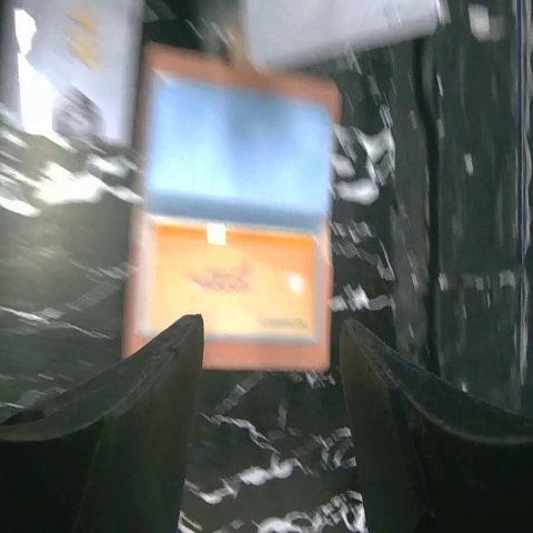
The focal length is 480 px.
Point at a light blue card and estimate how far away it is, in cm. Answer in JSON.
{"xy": [241, 143], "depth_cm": 24.9}
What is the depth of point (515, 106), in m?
0.317
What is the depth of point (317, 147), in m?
0.263
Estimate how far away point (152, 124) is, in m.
0.240
